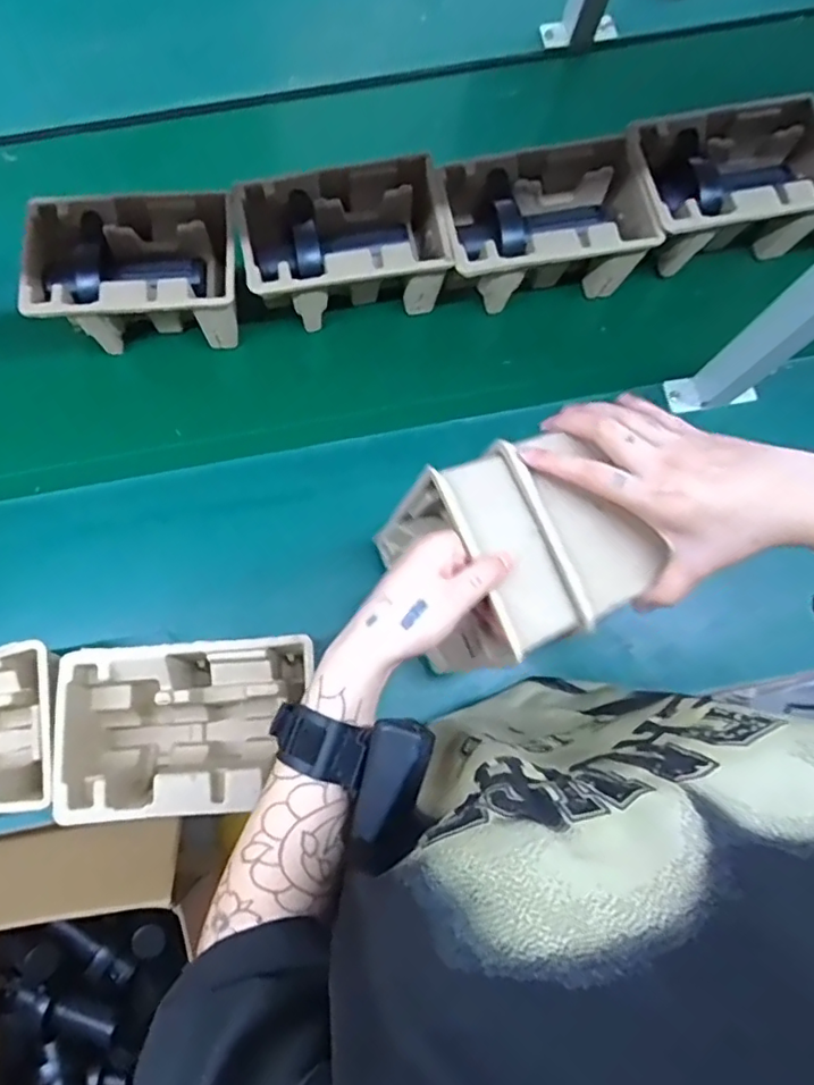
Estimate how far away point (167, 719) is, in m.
0.545
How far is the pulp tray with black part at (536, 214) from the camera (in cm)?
72.8
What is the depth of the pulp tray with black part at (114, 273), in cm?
72.4
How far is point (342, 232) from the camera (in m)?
0.676
